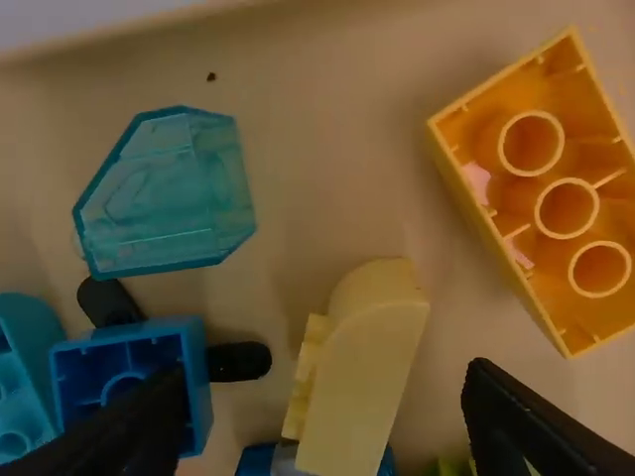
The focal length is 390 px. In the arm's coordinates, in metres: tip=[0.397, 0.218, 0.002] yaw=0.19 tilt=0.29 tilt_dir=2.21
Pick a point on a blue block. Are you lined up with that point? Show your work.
Blue block: pixel (100, 366)
Spot straight below the gripper: (328, 382)
Error right in the picture ≈ -0.064 m
Error up in the picture ≈ -0.002 m
Picture right, in the arm's axes = (cos(yaw), sin(yaw)) = (cos(0.19), sin(0.19)) = (0.982, 0.189)
Picture up, in the arm's axes = (-sin(yaw), cos(yaw)) = (-0.189, 0.982)
Move = error right * picture right + error up * picture up = -0.064 * (0.982, 0.189) + (-0.002) * (-0.189, 0.982) = (-0.062, -0.014) m
Target = tip + move = (0.397, 0.218) + (-0.062, -0.014) = (0.335, 0.204) m
Length of the move = sqrt((-0.062)^2 + (-0.014)^2) = 0.064 m
Lined up (within 0.02 m)? 0.064 >= 0.02, so no
